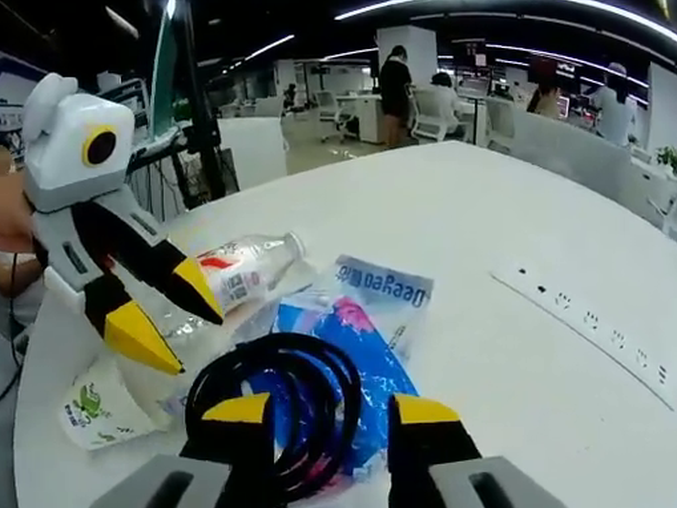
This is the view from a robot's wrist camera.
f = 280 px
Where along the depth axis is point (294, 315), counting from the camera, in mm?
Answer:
193 mm.
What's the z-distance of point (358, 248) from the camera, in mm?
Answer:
333 mm.
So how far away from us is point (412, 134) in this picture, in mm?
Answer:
2793 mm.
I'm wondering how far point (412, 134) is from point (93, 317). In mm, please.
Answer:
3147 mm.
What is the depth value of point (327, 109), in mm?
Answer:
4373 mm.
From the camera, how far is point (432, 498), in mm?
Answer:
46 mm.
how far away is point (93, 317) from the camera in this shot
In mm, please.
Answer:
96 mm.
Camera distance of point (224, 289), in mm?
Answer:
227 mm.
